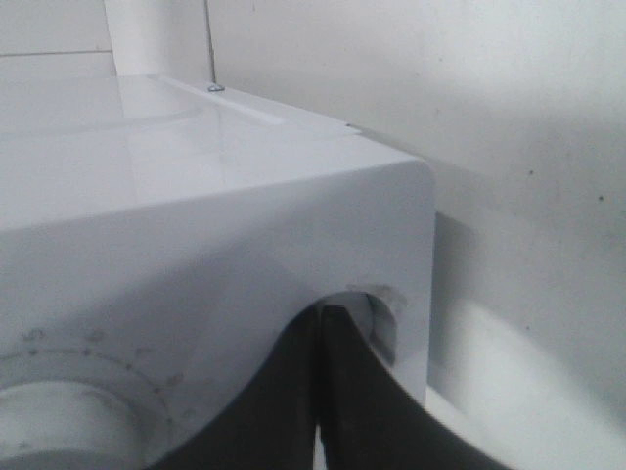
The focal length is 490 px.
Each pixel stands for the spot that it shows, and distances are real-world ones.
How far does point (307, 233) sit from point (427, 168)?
32 mm

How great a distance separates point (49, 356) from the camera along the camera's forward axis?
0.09 meters

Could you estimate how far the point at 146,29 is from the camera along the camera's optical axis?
0.50 meters

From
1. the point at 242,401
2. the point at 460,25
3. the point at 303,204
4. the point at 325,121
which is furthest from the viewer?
the point at 325,121

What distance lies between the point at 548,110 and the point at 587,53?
0.01m

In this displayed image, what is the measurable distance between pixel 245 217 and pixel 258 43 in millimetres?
170

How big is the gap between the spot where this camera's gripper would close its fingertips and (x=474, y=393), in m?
0.05

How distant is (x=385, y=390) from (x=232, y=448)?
2.9 centimetres

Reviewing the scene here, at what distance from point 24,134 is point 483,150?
4.98 inches

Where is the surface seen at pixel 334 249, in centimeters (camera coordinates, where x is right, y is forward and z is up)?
(0.4, 10.5, -0.7)

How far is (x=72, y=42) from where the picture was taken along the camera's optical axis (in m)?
0.71

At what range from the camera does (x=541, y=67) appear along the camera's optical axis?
0.333ft

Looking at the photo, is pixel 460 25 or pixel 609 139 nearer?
pixel 609 139

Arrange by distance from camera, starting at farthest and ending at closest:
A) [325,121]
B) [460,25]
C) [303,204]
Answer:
1. [325,121]
2. [460,25]
3. [303,204]

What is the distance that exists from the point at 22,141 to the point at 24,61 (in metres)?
0.69

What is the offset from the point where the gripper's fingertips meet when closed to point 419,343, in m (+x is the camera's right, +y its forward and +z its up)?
(0.027, 0.004, -0.001)

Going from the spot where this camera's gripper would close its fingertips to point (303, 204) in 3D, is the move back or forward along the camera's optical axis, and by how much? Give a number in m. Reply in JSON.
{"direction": "back", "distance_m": 0.021}

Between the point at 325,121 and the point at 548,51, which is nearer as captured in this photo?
the point at 548,51

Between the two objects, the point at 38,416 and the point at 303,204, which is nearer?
the point at 38,416

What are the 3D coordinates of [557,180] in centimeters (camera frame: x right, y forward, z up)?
(5.1, 10.3, 0.7)

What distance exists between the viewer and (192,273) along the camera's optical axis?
0.09m

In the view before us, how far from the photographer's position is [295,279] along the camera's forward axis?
0.10 meters

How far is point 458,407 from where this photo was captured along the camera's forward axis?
0.15 m

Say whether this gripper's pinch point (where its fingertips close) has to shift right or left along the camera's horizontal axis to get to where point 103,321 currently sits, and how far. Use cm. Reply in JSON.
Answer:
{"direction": "left", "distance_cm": 3.7}

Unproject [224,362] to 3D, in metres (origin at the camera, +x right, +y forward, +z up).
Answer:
(-0.018, 0.100, -0.030)

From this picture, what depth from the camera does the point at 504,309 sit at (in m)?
0.12

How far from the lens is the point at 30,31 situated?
690 millimetres
